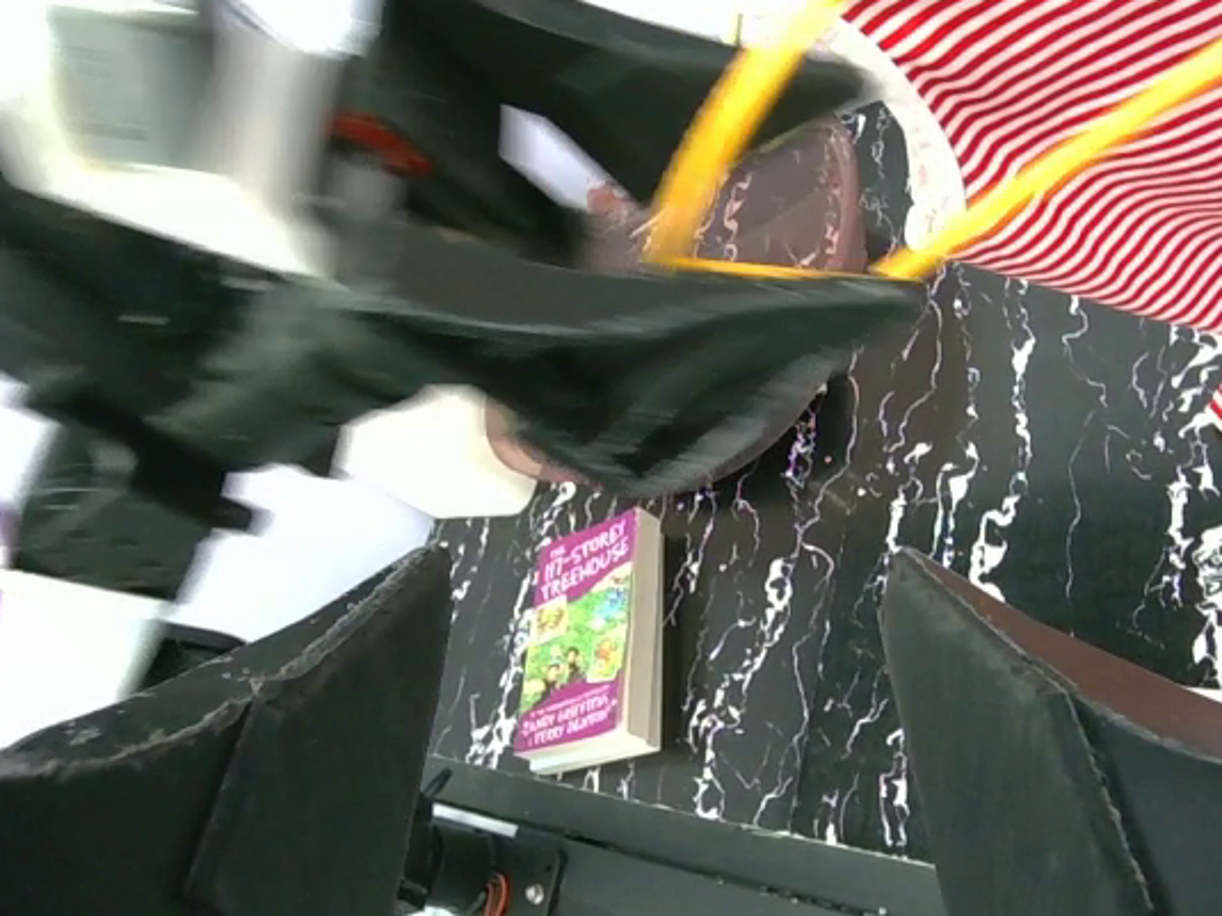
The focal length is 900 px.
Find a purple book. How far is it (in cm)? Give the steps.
Location: (592, 640)
Opposite edges: (586, 766), (589, 527)
Apparent span = sqrt((589 - 586)**2 + (766 - 527)**2) = 239 px
Real span ~ 20.8 cm
Depth = focal length * real span / apparent span = 900 * 20.8 / 239 = 78.3 cm
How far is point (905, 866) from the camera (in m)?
0.546
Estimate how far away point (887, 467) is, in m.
0.693
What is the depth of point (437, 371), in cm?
18.4
